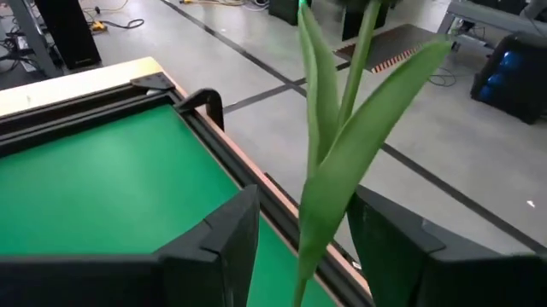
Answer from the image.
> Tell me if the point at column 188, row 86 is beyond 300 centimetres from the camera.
nope
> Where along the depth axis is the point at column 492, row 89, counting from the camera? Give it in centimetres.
204.5 centimetres
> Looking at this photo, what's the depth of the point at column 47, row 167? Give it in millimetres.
363 millimetres
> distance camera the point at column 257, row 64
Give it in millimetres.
2343 millimetres
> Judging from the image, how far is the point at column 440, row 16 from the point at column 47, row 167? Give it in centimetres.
431.2 centimetres
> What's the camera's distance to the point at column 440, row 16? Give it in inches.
136.7 inches
